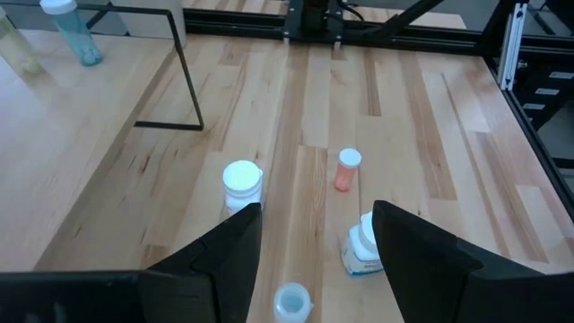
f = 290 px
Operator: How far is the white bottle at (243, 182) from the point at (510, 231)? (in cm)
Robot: The white bottle at (243, 182) and the point at (510, 231) sit about 33.6 cm from each other.
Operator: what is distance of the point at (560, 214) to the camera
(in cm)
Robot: The camera is separated from the point at (560, 214) by 37.6 cm.
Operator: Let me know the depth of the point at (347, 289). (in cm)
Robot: The point at (347, 289) sits 31.3 cm from the camera.
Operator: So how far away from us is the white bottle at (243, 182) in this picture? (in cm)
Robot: The white bottle at (243, 182) is at a depth of 29.5 cm.
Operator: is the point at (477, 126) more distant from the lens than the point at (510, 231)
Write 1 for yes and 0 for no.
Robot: 1
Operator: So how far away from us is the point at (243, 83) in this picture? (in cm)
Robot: In camera coordinates, the point at (243, 83) has a depth of 52.7 cm.
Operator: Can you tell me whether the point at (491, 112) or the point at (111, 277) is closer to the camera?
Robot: Comparing the point at (491, 112) with the point at (111, 277), the nearer to the camera is the point at (111, 277).
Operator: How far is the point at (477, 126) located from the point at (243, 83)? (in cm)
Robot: A straight line from the point at (477, 126) to the point at (243, 83) would be 40.6 cm long.
